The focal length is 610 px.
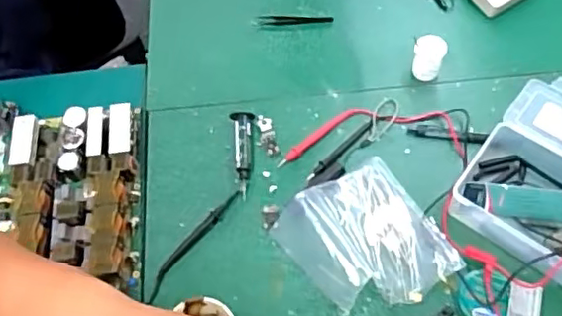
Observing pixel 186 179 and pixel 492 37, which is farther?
pixel 492 37

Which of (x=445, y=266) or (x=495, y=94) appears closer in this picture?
(x=445, y=266)

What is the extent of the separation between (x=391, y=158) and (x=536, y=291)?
22.2cm

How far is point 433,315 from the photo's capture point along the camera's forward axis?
0.660 metres

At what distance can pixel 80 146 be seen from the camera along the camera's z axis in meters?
0.748

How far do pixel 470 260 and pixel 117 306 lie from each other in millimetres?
468

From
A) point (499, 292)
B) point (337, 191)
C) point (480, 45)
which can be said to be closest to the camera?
point (499, 292)

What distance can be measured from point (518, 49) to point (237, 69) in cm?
38.4

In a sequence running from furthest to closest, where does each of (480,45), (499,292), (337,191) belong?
(480,45) → (337,191) → (499,292)

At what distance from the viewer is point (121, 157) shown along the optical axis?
0.741 m

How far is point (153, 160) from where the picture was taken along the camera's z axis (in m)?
0.768

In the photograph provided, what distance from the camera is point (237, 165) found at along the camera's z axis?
748mm

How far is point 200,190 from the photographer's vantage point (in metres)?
0.746

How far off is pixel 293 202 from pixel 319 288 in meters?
0.104

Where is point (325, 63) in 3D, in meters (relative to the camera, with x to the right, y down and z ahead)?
(0.061, -0.129, 0.829)

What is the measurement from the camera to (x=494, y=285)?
664mm

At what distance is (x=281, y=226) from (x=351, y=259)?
0.093m

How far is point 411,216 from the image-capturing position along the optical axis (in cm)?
70.2

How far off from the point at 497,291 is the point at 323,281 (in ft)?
0.610

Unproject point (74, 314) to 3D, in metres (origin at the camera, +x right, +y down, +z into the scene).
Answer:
(-0.105, 0.080, 0.316)

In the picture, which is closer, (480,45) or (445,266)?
(445,266)

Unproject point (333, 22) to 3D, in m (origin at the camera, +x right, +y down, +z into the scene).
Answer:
(0.075, -0.193, 0.858)

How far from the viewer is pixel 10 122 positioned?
79.1 cm
